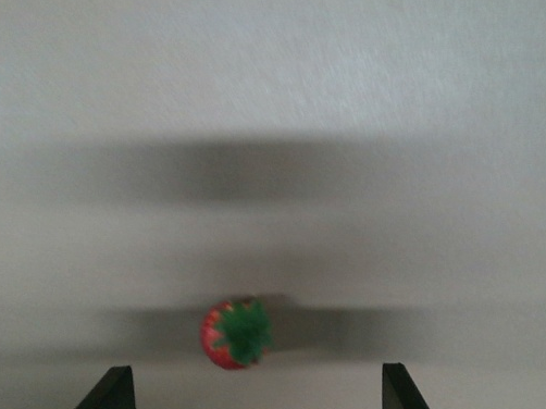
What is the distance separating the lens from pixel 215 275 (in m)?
0.20

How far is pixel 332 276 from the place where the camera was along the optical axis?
0.645 feet

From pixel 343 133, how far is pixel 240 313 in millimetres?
93

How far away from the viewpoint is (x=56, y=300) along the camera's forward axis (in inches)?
8.28

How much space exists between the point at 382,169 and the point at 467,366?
107 millimetres

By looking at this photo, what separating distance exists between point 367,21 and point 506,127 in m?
0.07

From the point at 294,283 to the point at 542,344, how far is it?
0.12 m

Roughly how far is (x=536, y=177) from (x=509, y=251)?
1.36 inches

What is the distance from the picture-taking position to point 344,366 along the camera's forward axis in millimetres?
204

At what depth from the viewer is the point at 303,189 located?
0.620 feet

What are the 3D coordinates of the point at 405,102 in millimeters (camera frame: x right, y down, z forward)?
(56, -43, 177)

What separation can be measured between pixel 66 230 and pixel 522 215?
210 millimetres

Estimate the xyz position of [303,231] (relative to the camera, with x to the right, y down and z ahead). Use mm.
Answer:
(14, 12, 193)

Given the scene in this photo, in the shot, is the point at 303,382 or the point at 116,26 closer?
the point at 116,26

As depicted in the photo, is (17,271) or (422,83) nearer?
(422,83)

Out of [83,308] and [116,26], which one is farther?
[83,308]

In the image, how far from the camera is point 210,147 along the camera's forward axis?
189 mm

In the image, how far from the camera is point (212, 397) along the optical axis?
215 mm

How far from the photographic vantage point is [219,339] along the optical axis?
18.6 centimetres

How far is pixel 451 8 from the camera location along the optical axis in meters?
0.17

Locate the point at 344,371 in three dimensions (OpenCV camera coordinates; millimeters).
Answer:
(35, 83, 204)
